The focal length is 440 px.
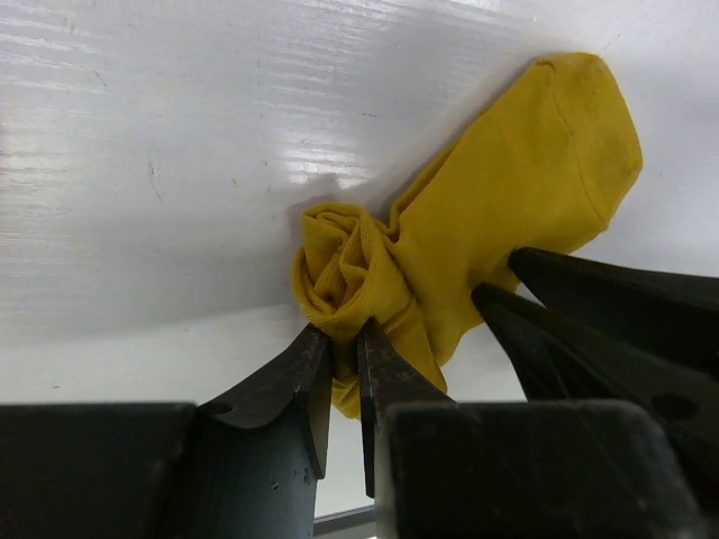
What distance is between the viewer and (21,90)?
0.335ft

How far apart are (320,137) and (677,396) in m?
0.116

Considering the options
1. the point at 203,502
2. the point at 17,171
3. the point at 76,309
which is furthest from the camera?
the point at 76,309

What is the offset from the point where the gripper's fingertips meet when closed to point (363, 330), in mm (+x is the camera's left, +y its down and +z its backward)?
(-6, 0, 23)

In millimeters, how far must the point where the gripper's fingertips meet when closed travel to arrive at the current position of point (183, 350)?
59

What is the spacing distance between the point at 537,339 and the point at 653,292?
1.45 inches

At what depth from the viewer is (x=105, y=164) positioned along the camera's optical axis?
4.58 inches

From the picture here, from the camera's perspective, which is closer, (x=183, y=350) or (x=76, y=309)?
(x=76, y=309)

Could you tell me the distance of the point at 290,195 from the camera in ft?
0.455

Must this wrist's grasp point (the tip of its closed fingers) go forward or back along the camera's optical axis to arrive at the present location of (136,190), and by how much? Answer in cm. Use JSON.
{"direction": "back", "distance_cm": 2.7}

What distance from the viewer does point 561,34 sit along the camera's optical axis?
0.465 ft

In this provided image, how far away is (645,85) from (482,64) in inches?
2.93

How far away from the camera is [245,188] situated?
13.3cm

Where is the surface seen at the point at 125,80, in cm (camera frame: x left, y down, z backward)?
(5.9, -4.9, -10.8)

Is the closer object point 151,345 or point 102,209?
point 102,209

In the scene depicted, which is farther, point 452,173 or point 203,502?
point 452,173

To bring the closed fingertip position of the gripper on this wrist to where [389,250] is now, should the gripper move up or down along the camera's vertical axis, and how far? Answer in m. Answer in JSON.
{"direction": "up", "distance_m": 0.024}

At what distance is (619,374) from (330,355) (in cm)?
7.7

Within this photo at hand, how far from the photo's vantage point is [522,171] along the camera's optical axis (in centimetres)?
15.4

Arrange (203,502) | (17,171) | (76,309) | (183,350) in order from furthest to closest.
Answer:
(183,350)
(76,309)
(17,171)
(203,502)

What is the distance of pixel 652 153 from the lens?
7.26 inches

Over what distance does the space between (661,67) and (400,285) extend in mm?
129

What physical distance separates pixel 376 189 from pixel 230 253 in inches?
2.07

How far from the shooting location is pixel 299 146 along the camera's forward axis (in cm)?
13.2

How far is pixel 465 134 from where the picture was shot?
0.471 feet

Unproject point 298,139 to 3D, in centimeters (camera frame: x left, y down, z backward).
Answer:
(1.9, -4.0, -13.0)

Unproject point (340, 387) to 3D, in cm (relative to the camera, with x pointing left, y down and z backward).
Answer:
(0.7, 3.7, -14.4)
